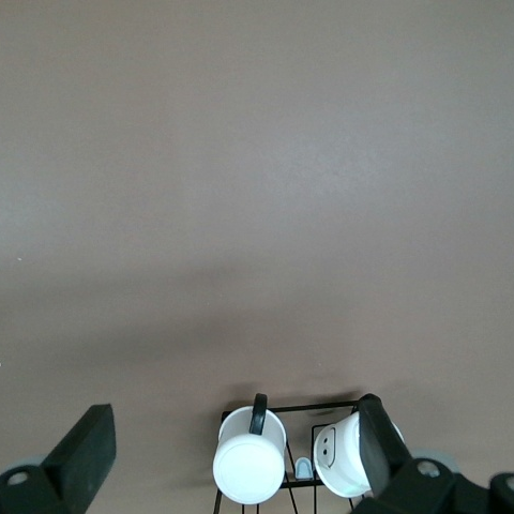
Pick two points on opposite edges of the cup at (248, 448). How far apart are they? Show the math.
Actual size ≈ 8.1 cm
Endpoints: (218, 448), (284, 450)
Apparent size = √((284 - 218)² + (450 - 448)²) = 66 px
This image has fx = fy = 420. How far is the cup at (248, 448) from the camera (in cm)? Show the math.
Distance from the camera = focal length · actual size / apparent size = 420 · 8.1 / 66 = 51.5 cm
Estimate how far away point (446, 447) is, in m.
0.635
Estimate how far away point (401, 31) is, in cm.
56.4
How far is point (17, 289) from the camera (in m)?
0.614
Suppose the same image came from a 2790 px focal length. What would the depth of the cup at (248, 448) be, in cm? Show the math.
Distance from the camera = focal length · actual size / apparent size = 2790 · 8.1 / 66 = 342.4 cm
